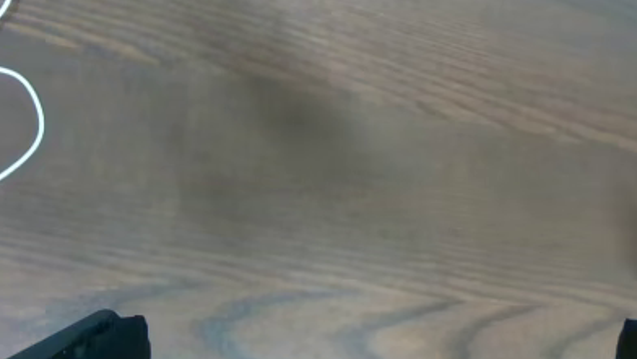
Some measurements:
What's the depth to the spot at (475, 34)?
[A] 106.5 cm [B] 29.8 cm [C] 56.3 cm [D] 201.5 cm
[C]
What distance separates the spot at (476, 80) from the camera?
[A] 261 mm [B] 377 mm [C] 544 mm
[C]
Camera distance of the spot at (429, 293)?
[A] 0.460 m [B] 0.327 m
[A]
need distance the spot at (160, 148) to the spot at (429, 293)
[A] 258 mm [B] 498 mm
[A]
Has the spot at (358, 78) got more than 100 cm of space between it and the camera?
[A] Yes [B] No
[B]
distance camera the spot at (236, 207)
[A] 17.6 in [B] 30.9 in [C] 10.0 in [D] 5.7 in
[A]
